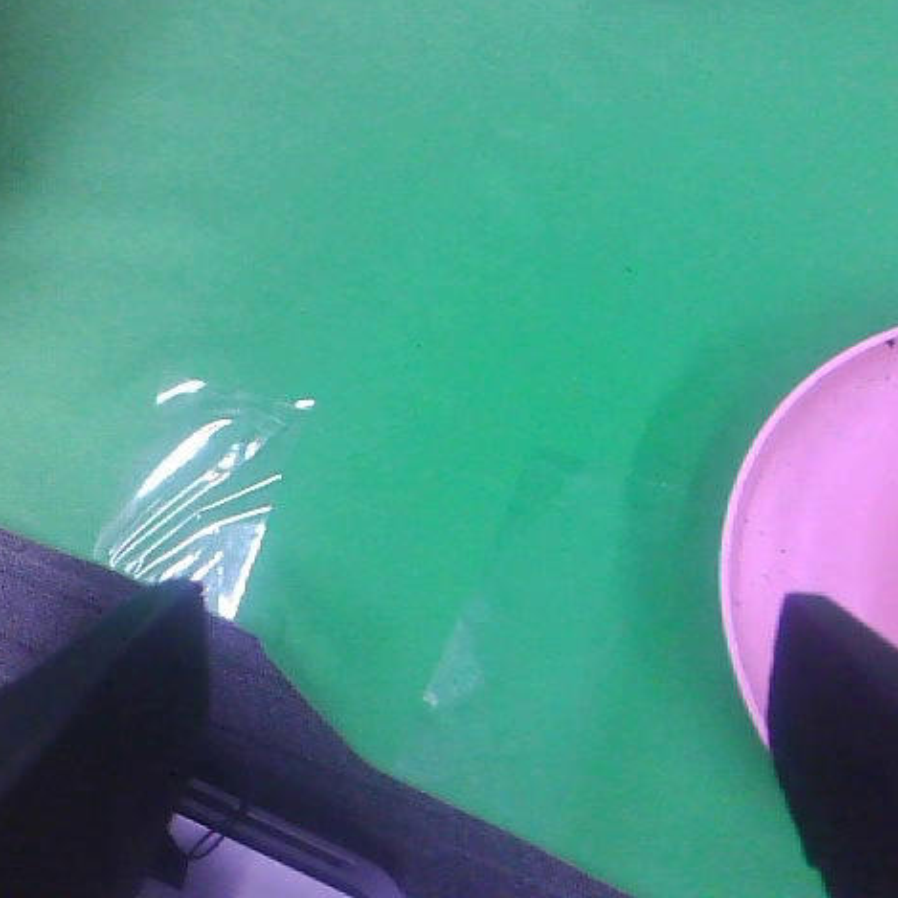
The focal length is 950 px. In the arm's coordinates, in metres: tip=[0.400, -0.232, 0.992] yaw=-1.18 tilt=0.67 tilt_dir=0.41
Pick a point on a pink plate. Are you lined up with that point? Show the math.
Pink plate: at (851, 475)
Spot straight below the gripper: (509, 714)
Error right in the image: about 0.121 m
Error up in the image: about 0.080 m
Image right, in the arm's axes = (cos(yaw), sin(yaw)) = (cos(-1.18), sin(-1.18)) = (0.381, -0.925)
Image up, in the arm's axes = (-sin(yaw), cos(yaw)) = (0.925, 0.381)
Move = error right * image right + error up * image up = 0.121 * (0.381, -0.925) + 0.080 * (0.925, 0.381) = (0.120, -0.081) m
Target = tip + move = (0.400, -0.232) + (0.120, -0.081) = (0.520, -0.313) m
Distance to move = sqrt(0.120^2 + (-0.081)^2) = 0.145 m
Lined up (within 0.02 m)? 0.145 >= 0.02, so no
